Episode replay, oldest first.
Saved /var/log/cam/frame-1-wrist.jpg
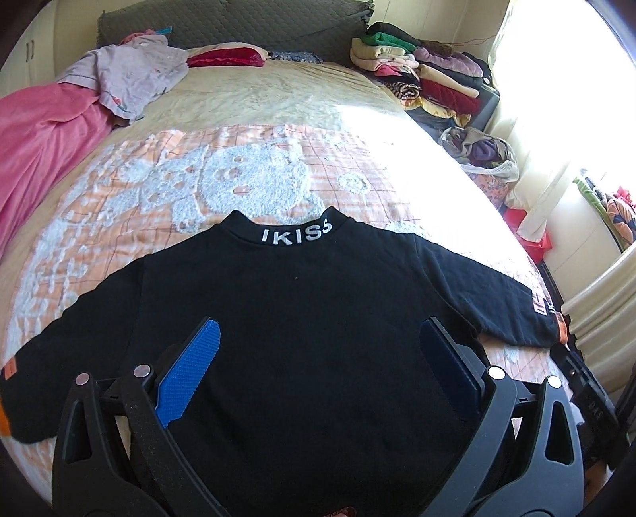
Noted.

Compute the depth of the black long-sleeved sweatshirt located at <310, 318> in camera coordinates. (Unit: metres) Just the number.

0.239

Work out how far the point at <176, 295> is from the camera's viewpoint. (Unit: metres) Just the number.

0.219

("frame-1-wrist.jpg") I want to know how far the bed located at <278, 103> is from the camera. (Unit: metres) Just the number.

0.625

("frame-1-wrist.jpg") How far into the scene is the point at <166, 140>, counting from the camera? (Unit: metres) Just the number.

0.392

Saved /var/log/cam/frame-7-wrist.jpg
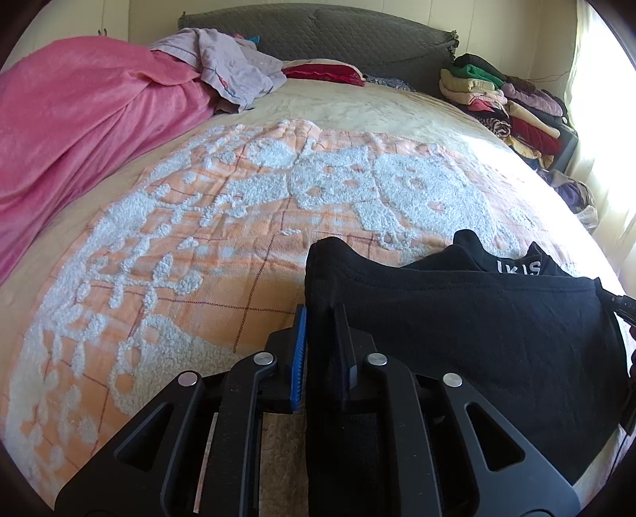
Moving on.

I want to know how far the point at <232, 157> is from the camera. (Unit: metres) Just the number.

0.287

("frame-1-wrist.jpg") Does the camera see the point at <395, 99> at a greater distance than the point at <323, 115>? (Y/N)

Y.

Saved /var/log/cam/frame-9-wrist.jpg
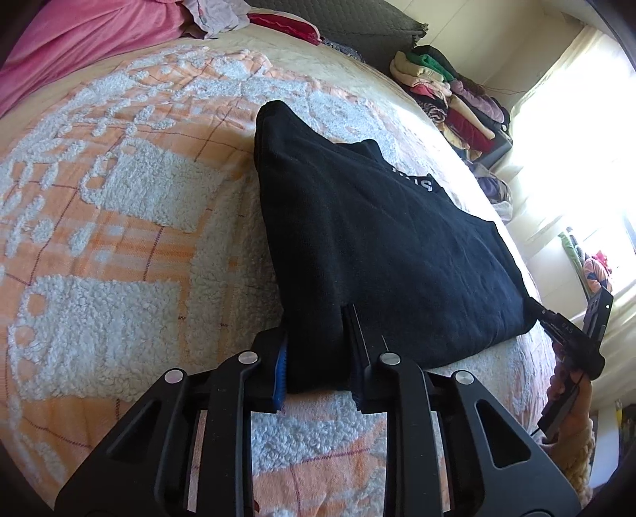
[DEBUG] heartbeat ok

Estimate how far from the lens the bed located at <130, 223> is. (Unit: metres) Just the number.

0.115

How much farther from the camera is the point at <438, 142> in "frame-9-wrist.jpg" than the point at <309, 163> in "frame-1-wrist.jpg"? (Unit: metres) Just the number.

0.267

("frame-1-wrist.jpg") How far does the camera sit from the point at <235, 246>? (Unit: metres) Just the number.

0.267

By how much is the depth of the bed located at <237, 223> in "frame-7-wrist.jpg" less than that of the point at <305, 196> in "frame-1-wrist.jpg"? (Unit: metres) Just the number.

0.162

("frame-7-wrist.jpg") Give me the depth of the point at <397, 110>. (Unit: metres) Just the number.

0.671

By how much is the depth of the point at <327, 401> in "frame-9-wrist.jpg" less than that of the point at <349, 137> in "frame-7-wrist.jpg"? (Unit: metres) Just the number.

0.283

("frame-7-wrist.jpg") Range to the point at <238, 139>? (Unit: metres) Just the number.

0.348

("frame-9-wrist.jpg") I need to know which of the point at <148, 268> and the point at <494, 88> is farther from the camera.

point at <494, 88>

